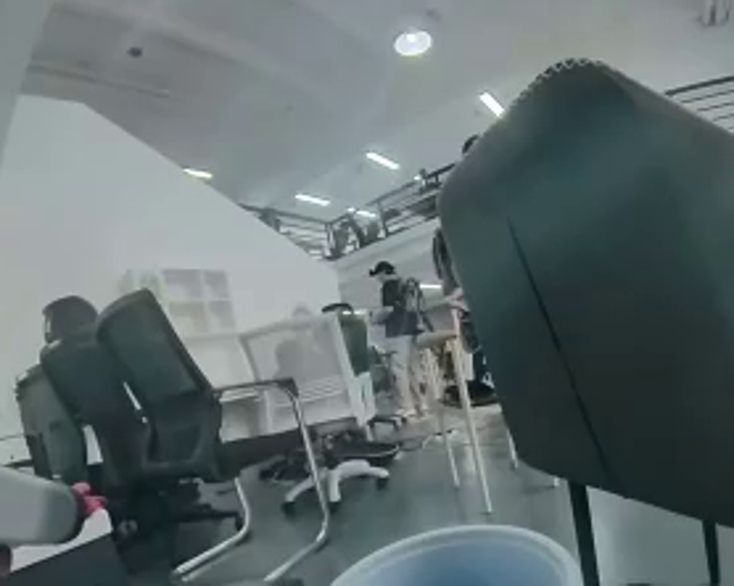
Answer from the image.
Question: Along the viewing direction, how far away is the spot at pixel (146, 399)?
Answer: Close to 1.37 metres.

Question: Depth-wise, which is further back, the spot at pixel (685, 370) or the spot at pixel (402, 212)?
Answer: Farther: the spot at pixel (402, 212)

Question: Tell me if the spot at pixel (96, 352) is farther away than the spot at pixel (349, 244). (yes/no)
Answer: No

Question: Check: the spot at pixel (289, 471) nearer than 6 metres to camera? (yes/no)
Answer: Yes

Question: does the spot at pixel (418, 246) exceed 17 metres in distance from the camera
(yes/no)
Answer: No

